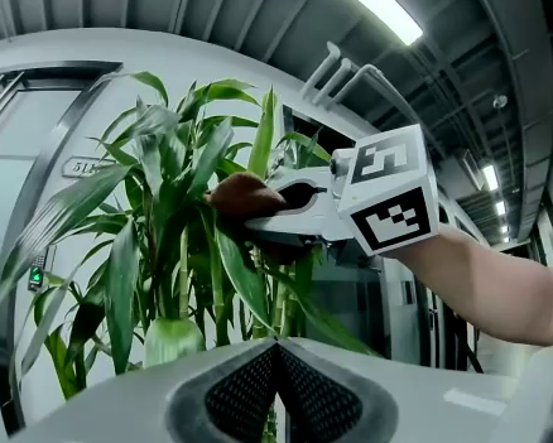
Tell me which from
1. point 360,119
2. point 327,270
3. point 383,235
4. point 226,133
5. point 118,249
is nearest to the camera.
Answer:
point 383,235

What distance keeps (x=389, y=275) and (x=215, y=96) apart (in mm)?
1543

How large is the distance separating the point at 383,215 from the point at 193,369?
0.142 m

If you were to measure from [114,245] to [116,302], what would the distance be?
2.65 inches

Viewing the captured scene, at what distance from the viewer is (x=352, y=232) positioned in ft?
0.470

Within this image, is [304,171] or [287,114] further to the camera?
[287,114]

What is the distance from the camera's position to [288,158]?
405 millimetres

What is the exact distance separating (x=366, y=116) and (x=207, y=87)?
7.693 feet

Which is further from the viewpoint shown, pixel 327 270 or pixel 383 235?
pixel 327 270

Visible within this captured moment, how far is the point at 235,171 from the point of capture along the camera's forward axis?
0.281m

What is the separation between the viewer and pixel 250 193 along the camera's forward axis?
199 mm

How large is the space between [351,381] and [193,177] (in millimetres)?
215

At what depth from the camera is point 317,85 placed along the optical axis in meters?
1.675

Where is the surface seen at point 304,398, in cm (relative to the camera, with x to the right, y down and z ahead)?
(1.4, 8.5, 6.9)

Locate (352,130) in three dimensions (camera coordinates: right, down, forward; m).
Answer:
(0.750, -0.916, 1.764)

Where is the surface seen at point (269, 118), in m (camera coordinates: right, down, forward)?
(-0.009, -0.139, 0.243)

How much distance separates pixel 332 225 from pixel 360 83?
2.246 metres

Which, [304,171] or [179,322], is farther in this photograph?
[304,171]

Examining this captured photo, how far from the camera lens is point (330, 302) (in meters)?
0.985

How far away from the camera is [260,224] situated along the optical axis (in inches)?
8.10

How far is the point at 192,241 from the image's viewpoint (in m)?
0.281

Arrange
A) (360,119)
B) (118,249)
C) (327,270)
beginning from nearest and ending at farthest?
(118,249), (327,270), (360,119)

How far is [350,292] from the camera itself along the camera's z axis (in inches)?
42.81
